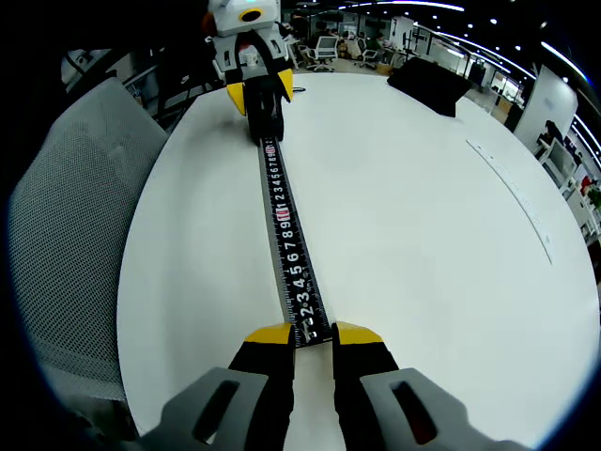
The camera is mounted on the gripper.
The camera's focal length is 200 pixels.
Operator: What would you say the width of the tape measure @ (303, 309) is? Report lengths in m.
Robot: 0.027 m
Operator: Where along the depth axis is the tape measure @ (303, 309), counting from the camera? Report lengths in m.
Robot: 0.120 m
